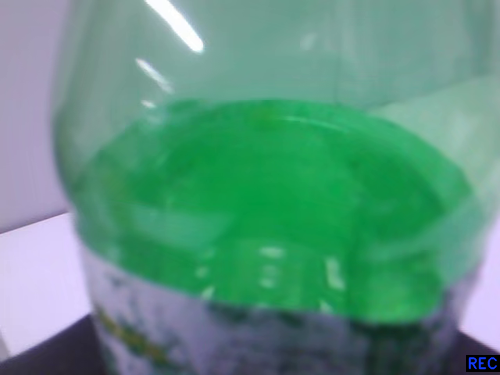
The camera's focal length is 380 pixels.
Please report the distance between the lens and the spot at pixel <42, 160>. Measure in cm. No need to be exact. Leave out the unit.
31

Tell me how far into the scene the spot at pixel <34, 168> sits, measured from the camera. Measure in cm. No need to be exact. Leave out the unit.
30

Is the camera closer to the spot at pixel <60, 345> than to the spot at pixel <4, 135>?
Yes

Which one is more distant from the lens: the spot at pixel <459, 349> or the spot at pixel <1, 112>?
spot at pixel <1, 112>

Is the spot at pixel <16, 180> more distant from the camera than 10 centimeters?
Yes

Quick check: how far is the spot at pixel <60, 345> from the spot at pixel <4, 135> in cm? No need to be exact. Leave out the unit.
27

